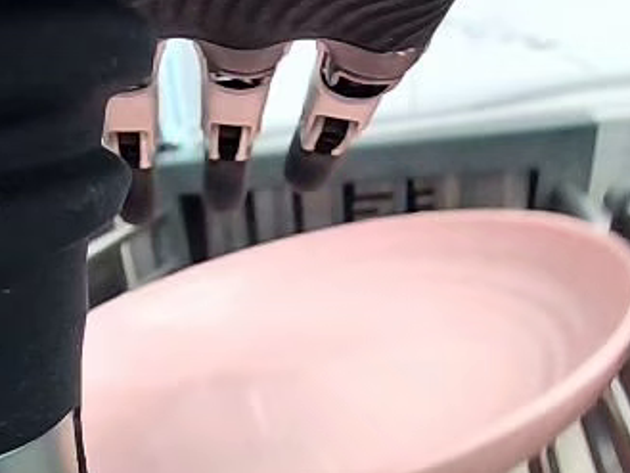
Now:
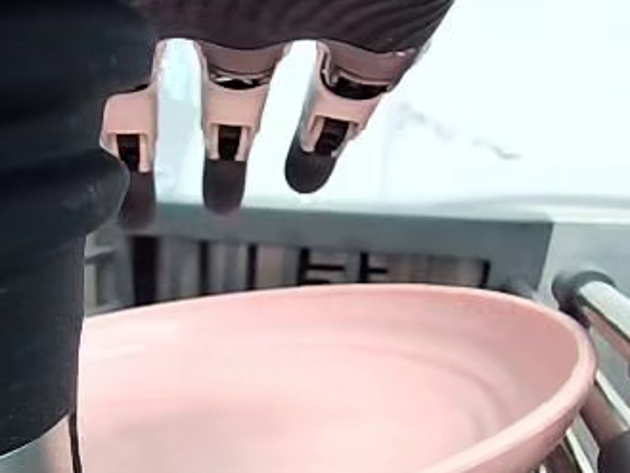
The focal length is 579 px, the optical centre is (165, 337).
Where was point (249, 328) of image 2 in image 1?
[305, 272]
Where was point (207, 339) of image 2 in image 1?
[266, 289]
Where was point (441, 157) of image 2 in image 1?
[474, 58]
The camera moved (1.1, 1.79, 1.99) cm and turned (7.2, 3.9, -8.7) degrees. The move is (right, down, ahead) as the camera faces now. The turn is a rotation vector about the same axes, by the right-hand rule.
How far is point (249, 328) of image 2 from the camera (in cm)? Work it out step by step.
In image 1: (305, 272)
Lens distortion: small
Without the rotation = (305, 272) rotated by (-7.2, -3.9, 8.7) degrees = (266, 364)
Parallax in y = 364 - 328 = 36 px
Pixels from centre = 364 - 337 = 27 px
Depth = (focal length · move down - pixels from centre · move ahead) / parallax = (579 · 1.79 - 27 · 1.99) / 36 = (1036.41 - 53.73) / 36 = 982.68 / 36 = 27.3 cm
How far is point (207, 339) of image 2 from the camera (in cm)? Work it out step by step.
In image 1: (266, 289)
Lens distortion: small
Without the rotation = (266, 289) rotated by (-7.2, -3.9, 8.7) degrees = (226, 374)
Parallax in y = 374 - 339 = 35 px
Pixels from centre = 374 - 337 = 37 px
Depth = (focal length · move down - pixels from centre · move ahead) / parallax = (579 · 1.79 - 37 · 1.99) / 35 = (1036.41 - 73.63) / 35 = 962.78 / 35 = 27.5 cm
